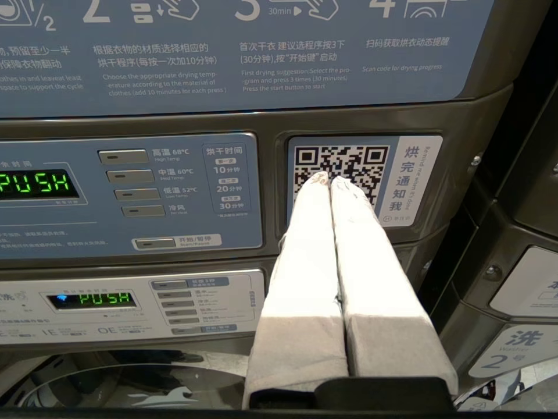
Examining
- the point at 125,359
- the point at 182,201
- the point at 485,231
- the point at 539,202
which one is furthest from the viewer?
the point at 125,359

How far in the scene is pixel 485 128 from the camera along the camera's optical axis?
254mm

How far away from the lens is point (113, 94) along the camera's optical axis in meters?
0.20

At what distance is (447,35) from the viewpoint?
0.636 ft

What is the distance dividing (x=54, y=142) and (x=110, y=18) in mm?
83

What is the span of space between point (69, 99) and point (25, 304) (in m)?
0.22

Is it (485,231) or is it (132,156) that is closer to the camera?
(132,156)

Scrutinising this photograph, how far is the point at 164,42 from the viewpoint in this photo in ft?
0.61

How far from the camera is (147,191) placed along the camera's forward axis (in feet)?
0.82

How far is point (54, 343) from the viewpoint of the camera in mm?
387

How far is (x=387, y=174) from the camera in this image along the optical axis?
0.26 m

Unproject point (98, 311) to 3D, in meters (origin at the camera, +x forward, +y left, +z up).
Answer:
(0.348, 0.162, -0.091)

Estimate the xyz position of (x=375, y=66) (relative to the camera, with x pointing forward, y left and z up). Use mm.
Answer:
(203, -52, 76)

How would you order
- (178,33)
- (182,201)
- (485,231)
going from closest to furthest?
(178,33), (182,201), (485,231)

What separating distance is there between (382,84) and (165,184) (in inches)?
5.70

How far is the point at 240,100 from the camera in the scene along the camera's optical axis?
0.690 feet

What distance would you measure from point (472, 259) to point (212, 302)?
27.3 centimetres

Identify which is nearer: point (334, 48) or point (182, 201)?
point (334, 48)

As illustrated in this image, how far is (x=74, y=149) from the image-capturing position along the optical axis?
22.6 centimetres

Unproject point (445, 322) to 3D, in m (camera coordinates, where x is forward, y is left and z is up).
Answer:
(0.473, -0.212, -0.143)

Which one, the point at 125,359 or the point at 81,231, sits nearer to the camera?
the point at 81,231

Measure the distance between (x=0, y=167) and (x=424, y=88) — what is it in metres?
0.25

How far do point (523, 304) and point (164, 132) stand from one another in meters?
0.39
